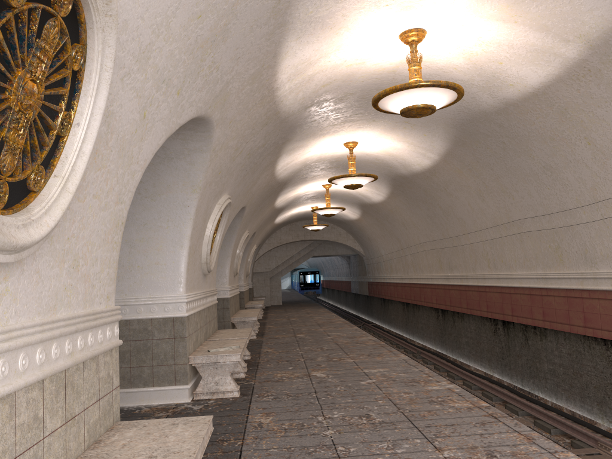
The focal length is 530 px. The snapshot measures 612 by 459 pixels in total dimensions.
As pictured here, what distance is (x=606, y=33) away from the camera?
5099 millimetres

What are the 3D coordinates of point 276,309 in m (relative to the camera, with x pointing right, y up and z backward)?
(-1.30, -3.50, -23.28)

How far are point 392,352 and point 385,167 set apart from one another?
4937 millimetres

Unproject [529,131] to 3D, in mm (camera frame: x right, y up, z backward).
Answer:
(3143, 1380, -7442)

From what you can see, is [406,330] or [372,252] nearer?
[406,330]

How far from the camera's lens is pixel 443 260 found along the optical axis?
555 inches

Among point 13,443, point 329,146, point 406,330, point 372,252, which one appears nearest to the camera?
point 13,443

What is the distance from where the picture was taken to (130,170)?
11.3 feet

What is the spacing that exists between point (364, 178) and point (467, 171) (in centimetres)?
194

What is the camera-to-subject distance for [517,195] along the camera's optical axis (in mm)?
9012

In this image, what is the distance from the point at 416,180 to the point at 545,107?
5.66 metres

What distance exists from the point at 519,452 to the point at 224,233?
664 cm

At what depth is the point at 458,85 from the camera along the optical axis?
553 cm

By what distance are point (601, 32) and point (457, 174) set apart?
5402mm

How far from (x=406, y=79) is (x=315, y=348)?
5274 millimetres

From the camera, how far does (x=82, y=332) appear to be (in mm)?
2841

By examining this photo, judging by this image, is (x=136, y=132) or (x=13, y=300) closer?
(x=13, y=300)

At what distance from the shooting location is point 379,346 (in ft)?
32.1

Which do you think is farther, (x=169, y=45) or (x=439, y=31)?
(x=439, y=31)

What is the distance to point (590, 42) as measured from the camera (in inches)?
210

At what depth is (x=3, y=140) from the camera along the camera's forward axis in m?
1.86

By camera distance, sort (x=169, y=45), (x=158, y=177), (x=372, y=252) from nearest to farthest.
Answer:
(x=169, y=45) < (x=158, y=177) < (x=372, y=252)

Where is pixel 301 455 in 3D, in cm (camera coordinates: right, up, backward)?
(-3, -173, -407)
